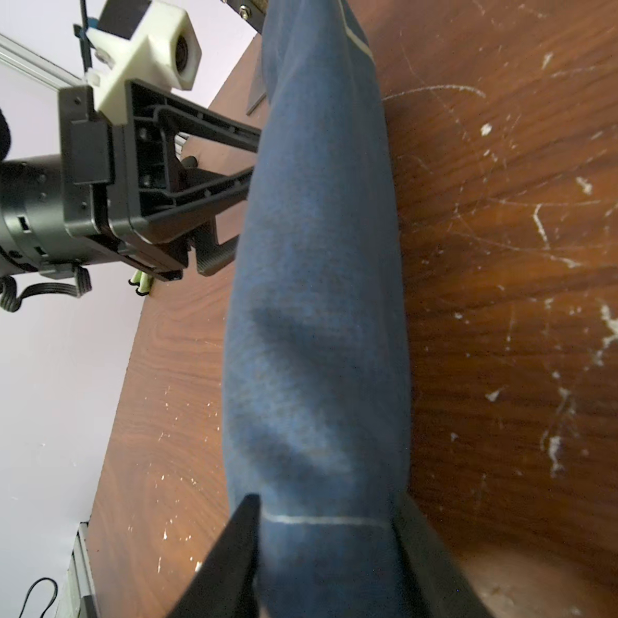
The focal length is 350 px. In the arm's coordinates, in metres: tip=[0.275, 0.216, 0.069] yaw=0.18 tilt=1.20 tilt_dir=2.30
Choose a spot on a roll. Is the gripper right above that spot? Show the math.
Roll: at (314, 324)
Going straight down, the gripper lands at: (425, 510)
Offset right in the image ≈ 0.016 m (as if seen from straight overhead; perspective puts the point's pixel left of the landing spot)
Offset up in the image ≈ 0.045 m
Image right, in the arm's axes = (cos(yaw), sin(yaw)) = (cos(0.18), sin(0.18)) = (0.984, 0.179)
Image up, in the arm's axes = (-sin(yaw), cos(yaw)) = (-0.179, 0.984)
Move = offset right × image right + offset up × image up = 0.016 × (0.984, 0.179) + 0.045 × (-0.179, 0.984) = (0.008, 0.047) m
New position = tip + move = (0.275, 0.216) + (0.008, 0.047) = (0.283, 0.263) m
Distance to move = √(0.008² + 0.047²) = 0.048 m
Lined up (within 0.02 m)? 0.048 ≥ 0.02, so no
